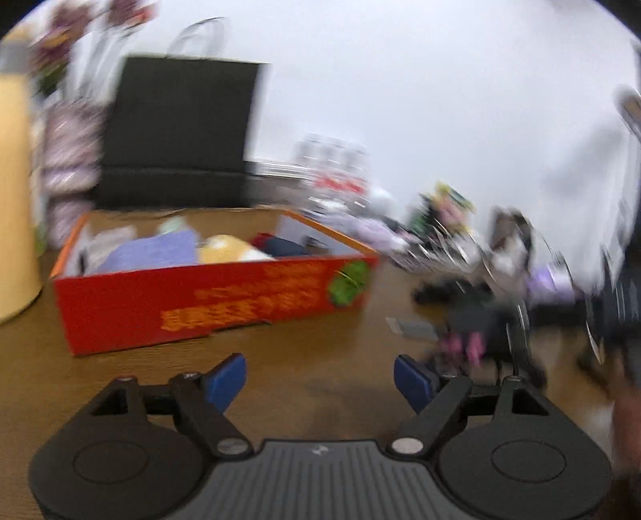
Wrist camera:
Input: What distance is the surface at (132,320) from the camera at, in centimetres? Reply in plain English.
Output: The surface at (132,320) has a depth from the camera of 19.7 centimetres.
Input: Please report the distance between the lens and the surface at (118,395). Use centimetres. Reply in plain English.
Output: From the lens, the surface at (118,395) is about 7.8 centimetres away.
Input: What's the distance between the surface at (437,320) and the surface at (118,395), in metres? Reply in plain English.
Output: The distance of the surface at (437,320) from the surface at (118,395) is about 0.367 metres.
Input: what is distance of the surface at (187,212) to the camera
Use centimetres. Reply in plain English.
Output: The z-distance from the camera to the surface at (187,212) is 38.8 centimetres.
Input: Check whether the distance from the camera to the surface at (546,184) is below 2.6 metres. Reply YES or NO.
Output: YES
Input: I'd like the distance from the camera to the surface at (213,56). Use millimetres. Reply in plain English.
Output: The range from the camera to the surface at (213,56) is 411 millimetres.
